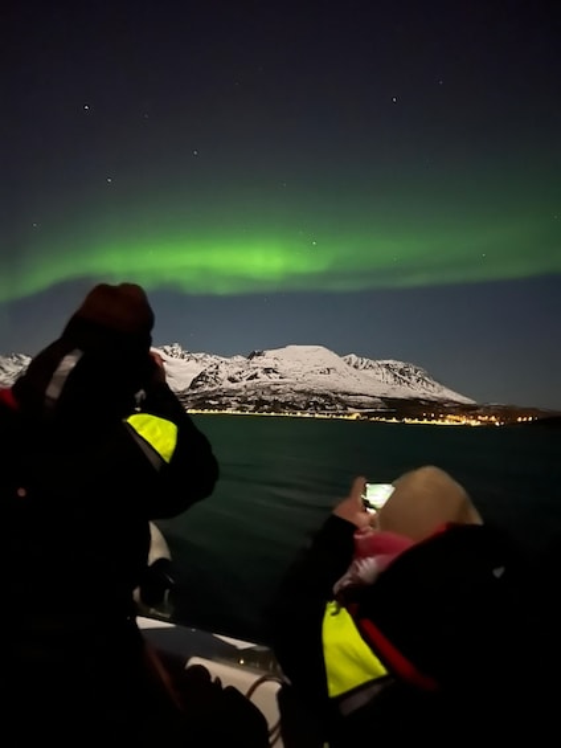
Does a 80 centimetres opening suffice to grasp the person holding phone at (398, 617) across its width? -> Yep
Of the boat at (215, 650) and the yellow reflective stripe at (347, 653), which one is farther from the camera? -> boat
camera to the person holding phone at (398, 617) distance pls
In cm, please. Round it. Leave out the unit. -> 192
